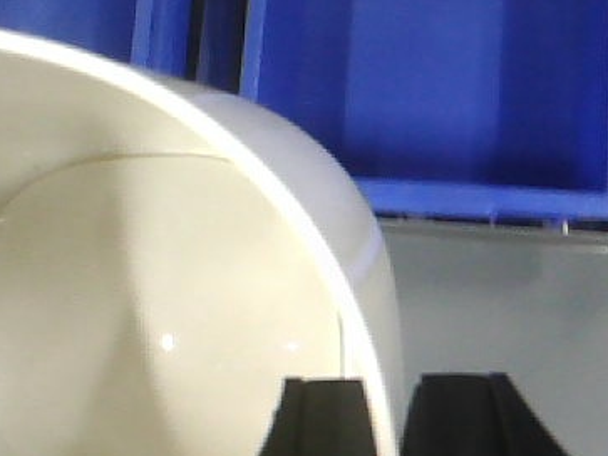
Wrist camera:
depth reading for the white bin at (113, 341)	0.193 meters.
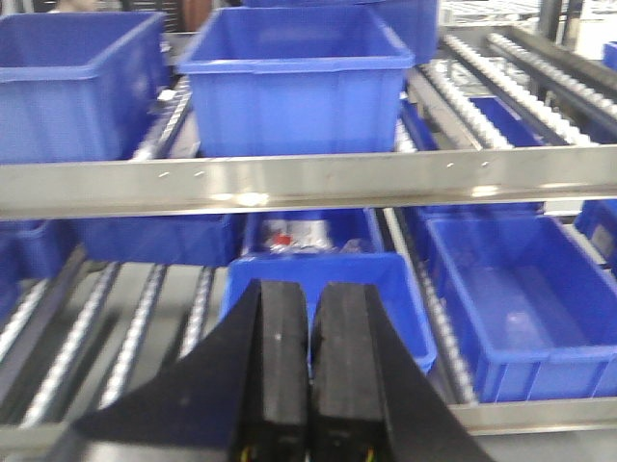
depth reading for the long blue crate at (521, 307)	1.277 meters.
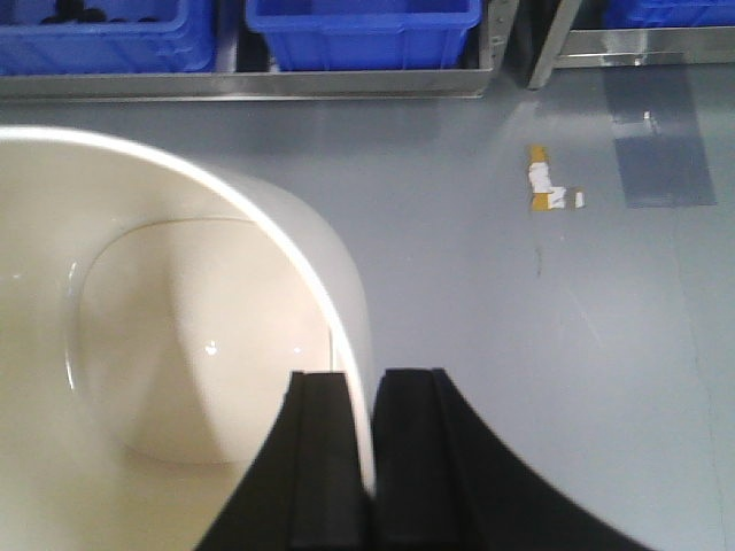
depth reading for the white bin at (172, 333)	0.173 meters.
